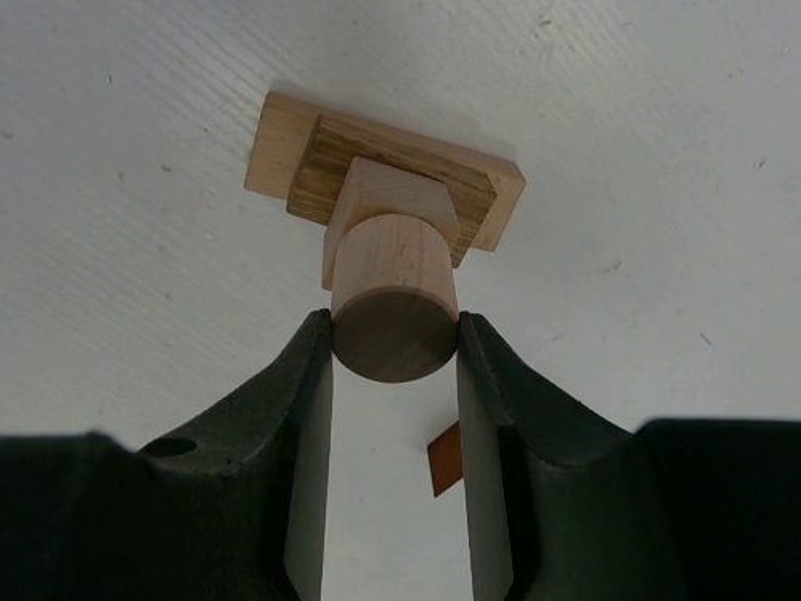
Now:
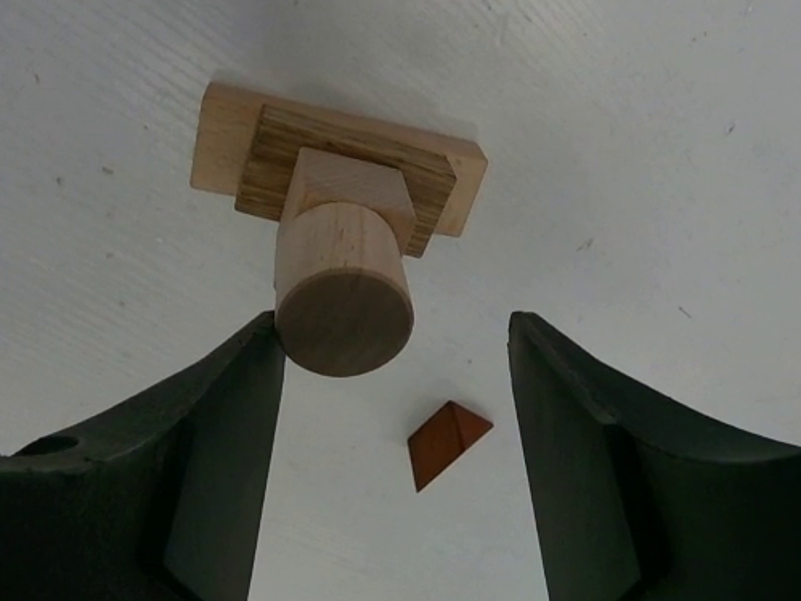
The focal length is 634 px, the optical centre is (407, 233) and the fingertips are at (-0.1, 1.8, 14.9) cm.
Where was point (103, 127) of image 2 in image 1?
[166, 128]
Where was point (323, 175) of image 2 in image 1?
[375, 184]
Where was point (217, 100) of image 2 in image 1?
[276, 108]
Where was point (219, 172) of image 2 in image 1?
[271, 176]
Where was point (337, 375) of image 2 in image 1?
[382, 380]
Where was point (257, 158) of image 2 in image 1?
[312, 164]
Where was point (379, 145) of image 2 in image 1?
[426, 159]
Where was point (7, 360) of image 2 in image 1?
[55, 342]
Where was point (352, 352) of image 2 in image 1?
[398, 362]
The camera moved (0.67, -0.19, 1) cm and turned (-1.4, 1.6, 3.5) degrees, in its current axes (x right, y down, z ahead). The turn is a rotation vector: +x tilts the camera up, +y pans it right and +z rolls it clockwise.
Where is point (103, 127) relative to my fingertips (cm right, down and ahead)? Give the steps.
Same point in image 1: (166, 128)
Lens distortion: small
Without the rotation = (166, 128) rotated by (1.4, -1.6, -3.5) degrees = (138, 126)
Parallax in x = 138 - 103 = 35 px
Pixels from centre = 138 - 407 = -269 px
Depth = (focal length * move right - pixels from centre * move ahead) / parallax = (634 * 0.67 - (-269) * 1) / 35 = (424.78 - (-269)) / 35 = 693.78 / 35 = 19.8 cm
Right of the camera = (x - centre x) * depth / focal length = (103 - 407) * 19.8 / 634 = -9.5 cm
Down from the camera = (y - centre y) * depth / focal length = (127 - 233) * 19.8 / 634 = -3.3 cm
Offset = (right, down, depth) - fingertips = (-9.5, -3.3, 19.8) - (-0.1, 1.8, 14.9) = (-9.4, -5.1, 4.9) cm
If I closed now, would that point be between the fingertips? no
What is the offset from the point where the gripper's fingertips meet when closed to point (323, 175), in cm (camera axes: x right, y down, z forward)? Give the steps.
Same point in image 1: (375, 184)
Lens distortion: small
Without the rotation = (375, 184) rotated by (1.4, -1.6, -3.5) degrees = (354, 171)
Parallax in x = 354 - 323 = 31 px
Pixels from centre = 354 - 407 = -53 px
Depth = (focal length * move right - pixels from centre * move ahead) / parallax = (634 * 0.67 - (-53) * 1) / 31 = (424.78 - (-53)) / 31 = 477.78 / 31 = 15.4 cm
Right of the camera = (x - centre x) * depth / focal length = (323 - 407) * 15.4 / 634 = -2.0 cm
Down from the camera = (y - centre y) * depth / focal length = (175 - 233) * 15.4 / 634 = -1.4 cm
Offset = (right, down, depth) - fingertips = (-2.0, -1.4, 15.4) - (-0.1, 1.8, 14.9) = (-1.9, -3.2, 0.5) cm
If I closed now, would that point be between the fingertips? no
